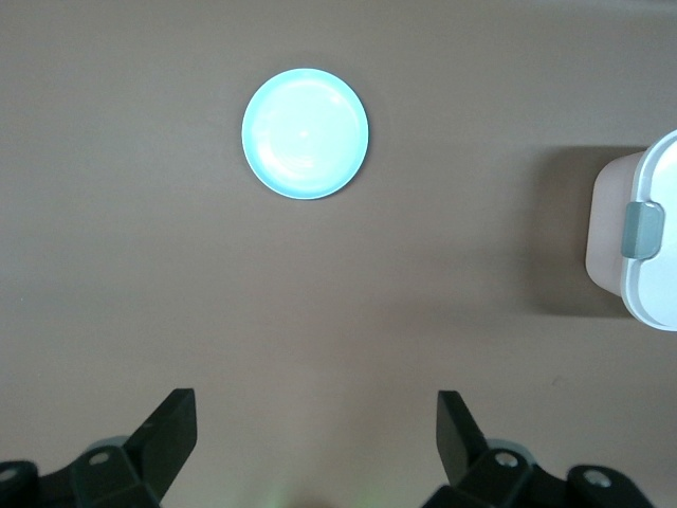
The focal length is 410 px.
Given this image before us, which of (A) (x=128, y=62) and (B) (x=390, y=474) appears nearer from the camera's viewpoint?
(A) (x=128, y=62)

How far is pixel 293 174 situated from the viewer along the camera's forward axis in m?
0.617

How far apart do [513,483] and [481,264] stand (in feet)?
1.858

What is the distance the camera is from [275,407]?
2.227ft

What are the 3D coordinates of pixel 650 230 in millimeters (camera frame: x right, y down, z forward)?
(351, -32, 462)

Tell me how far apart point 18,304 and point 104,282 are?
0.503ft

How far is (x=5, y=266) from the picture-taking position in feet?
2.167

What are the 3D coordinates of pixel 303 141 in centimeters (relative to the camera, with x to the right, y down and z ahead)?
(-5.8, -17.5, 61.1)

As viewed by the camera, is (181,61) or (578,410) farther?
(578,410)

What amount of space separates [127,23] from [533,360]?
0.806m

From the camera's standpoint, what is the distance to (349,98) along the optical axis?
1.945 feet

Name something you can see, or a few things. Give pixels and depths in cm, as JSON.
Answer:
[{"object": "blue plate", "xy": [305, 133], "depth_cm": 60.9}]

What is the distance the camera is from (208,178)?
628 mm

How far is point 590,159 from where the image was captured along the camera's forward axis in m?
0.603

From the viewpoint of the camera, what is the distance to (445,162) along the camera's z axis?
612mm

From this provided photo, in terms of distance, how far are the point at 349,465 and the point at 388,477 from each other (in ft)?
0.229

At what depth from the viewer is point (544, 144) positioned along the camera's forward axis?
1.976 ft
